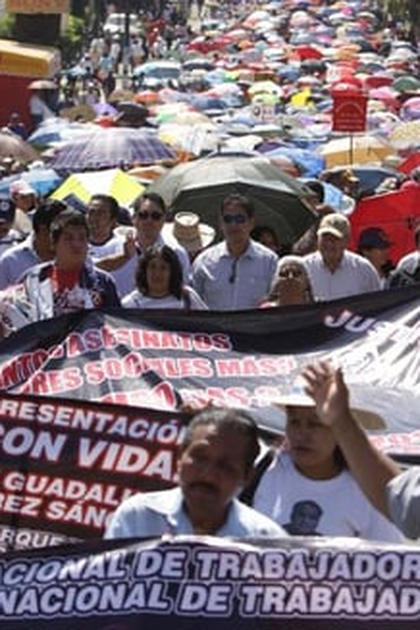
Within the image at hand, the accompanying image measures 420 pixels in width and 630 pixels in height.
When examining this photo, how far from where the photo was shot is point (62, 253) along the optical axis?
10.9 m

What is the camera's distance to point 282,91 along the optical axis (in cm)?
6719

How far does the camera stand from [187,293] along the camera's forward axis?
11.1 metres

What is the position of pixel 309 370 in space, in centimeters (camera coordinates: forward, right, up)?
(578, 23, -13)

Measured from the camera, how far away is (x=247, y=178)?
1805 cm

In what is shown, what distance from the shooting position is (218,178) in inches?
718

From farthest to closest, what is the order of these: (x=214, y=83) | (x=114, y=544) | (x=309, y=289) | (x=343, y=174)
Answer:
(x=214, y=83) → (x=343, y=174) → (x=309, y=289) → (x=114, y=544)

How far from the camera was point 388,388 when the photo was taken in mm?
8805

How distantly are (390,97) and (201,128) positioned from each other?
24807 mm

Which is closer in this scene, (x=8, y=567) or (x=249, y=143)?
(x=8, y=567)

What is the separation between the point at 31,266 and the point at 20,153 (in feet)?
51.3

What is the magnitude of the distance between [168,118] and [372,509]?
35.9 m

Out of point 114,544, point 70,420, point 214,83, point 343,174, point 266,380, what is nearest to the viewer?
point 114,544

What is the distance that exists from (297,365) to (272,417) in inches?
19.2

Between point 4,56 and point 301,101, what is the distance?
7.28 meters

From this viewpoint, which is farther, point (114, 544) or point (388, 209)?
point (388, 209)

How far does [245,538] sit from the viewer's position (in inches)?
207

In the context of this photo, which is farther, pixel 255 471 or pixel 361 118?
pixel 361 118

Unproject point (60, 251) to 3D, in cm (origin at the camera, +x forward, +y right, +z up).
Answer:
(1090, -65, 28)

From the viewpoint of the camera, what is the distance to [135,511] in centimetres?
592

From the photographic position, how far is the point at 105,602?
517 cm

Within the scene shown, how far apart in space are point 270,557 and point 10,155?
23.0 metres

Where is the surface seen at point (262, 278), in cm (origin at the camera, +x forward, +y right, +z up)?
(1274, 27, 19)
